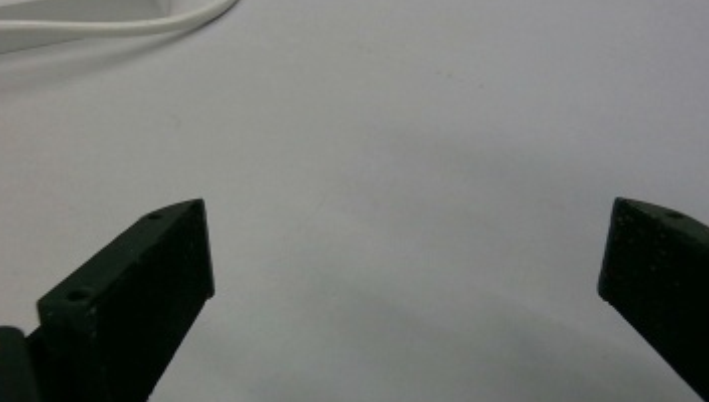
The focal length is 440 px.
Operator: What's the depth to the point at x=37, y=260? Write numbers in words.
Robot: Fifteen centimetres
Operator: What's the depth to the point at x=43, y=15? Write numbers in words.
Robot: Twenty-two centimetres
Operator: What's the depth to the point at x=396, y=378? Write numbers in words.
Robot: Twelve centimetres
